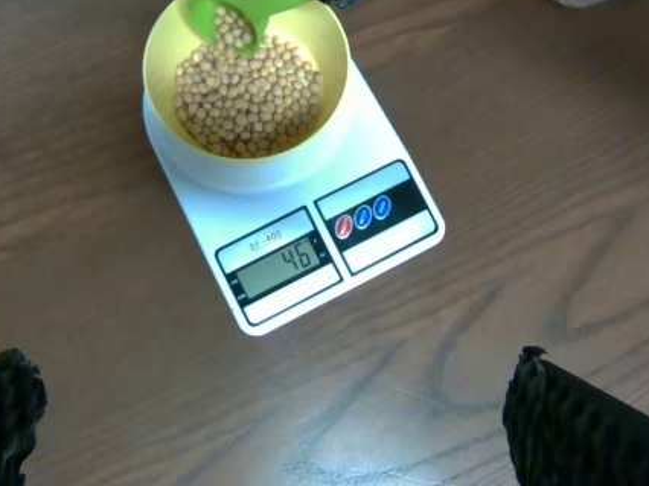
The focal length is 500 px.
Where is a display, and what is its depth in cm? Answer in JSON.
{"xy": [279, 267], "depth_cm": 32.1}
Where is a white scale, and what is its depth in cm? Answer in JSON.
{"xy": [306, 239], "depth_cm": 32.4}
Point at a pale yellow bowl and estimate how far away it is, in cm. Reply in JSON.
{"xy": [306, 23], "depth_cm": 30.9}
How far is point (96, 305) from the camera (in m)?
0.334
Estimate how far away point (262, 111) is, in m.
0.313
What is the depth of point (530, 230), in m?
0.344
